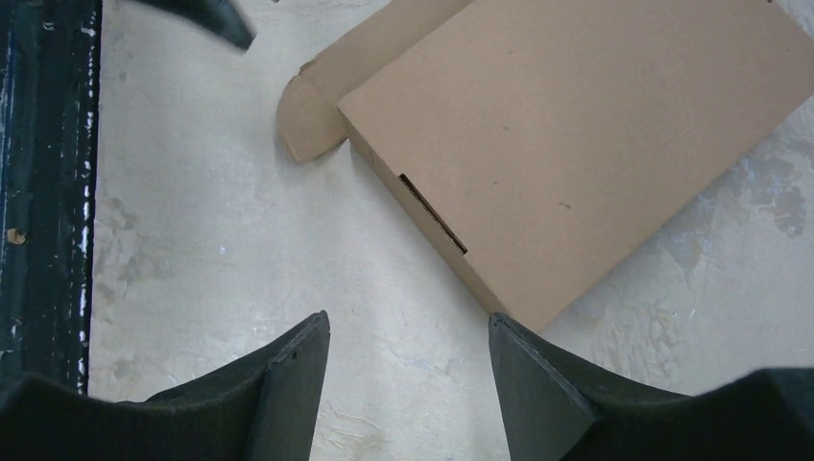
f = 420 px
Input: How far forward until the jaws are level with the cardboard at (563,112) (metres)? Digits only.
Output: 0.144
Input: How should I move, left or right, to get my gripper in line with the cardboard at (563,112)?
Output: right
